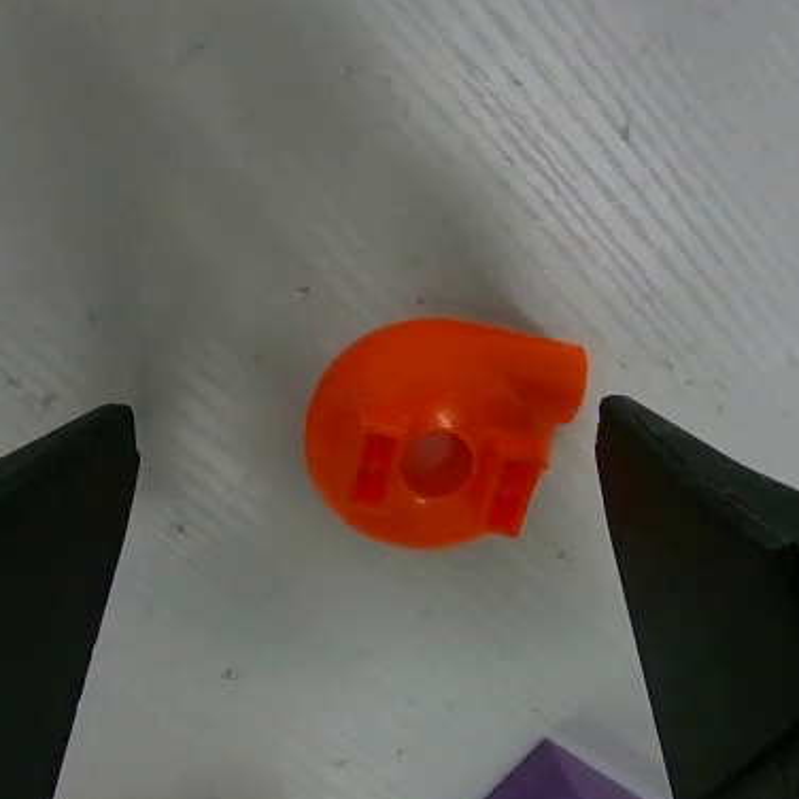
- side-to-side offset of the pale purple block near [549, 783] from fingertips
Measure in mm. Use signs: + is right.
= 38
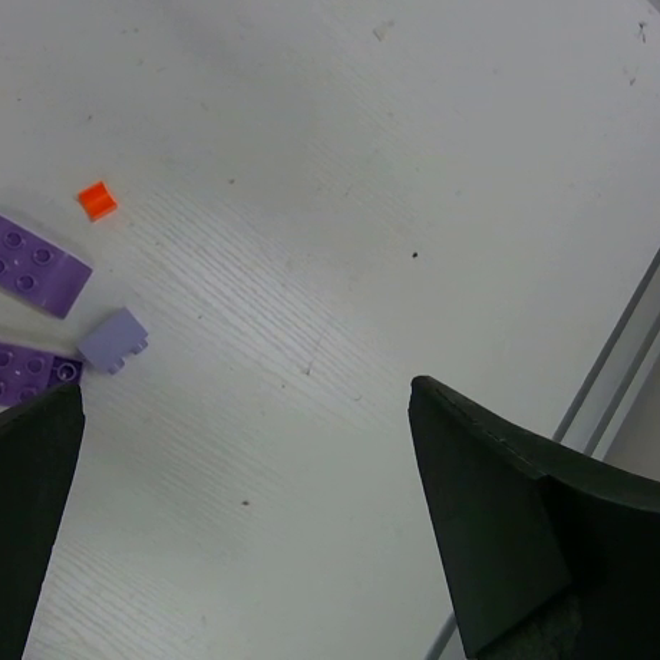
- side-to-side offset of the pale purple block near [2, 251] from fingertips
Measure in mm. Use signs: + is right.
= -128
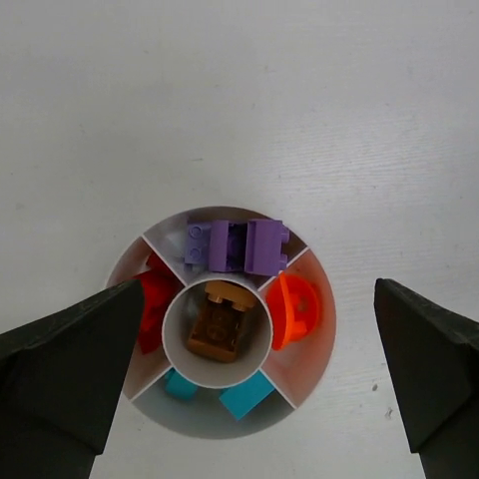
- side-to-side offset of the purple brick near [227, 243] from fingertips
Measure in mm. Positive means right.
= -21
